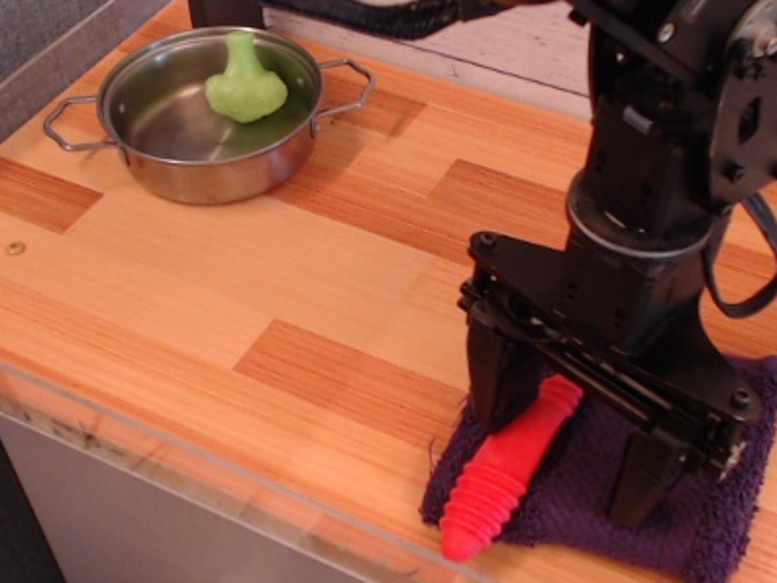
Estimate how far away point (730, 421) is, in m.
0.33
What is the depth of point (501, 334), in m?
0.37
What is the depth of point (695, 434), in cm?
34.4
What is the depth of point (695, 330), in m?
0.35
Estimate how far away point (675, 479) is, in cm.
35.0
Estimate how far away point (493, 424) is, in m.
0.40
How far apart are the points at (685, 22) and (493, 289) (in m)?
0.14
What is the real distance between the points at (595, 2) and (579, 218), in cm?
8.9
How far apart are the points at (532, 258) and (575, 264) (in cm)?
3.7
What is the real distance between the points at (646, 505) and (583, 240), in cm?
9.5
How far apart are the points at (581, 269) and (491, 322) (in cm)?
4.6
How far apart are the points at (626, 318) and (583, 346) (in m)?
0.02
